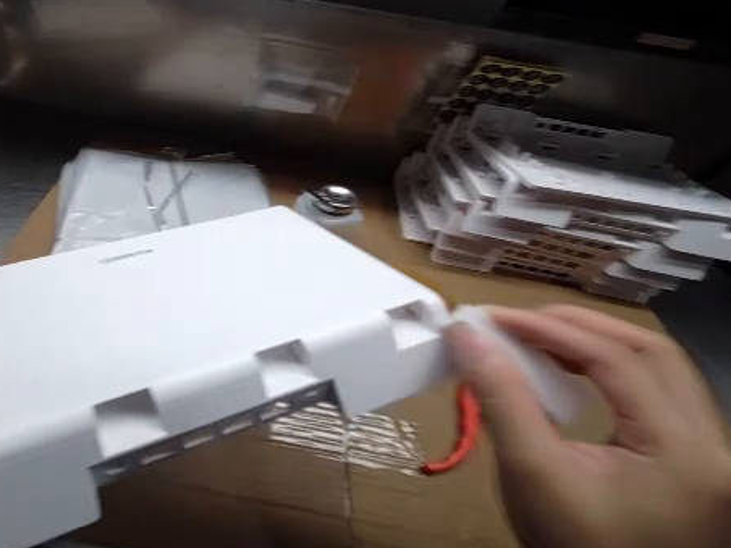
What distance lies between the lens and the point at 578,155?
1.988 feet

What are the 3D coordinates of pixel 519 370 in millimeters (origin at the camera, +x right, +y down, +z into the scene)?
(54, 44, 247)

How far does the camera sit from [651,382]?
0.242 metres

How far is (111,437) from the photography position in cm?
19.0

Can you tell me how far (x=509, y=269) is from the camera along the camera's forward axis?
65.0 cm

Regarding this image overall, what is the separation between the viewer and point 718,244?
59.1 cm

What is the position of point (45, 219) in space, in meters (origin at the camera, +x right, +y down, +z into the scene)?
(-0.311, -0.059, 0.448)

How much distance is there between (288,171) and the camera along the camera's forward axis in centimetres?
61.7

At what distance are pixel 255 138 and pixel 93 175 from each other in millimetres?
237

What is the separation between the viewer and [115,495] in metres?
0.350

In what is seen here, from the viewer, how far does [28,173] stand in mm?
475

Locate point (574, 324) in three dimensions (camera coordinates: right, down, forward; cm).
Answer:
(7.8, 2.1, 25.3)

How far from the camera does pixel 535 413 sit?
0.793 feet
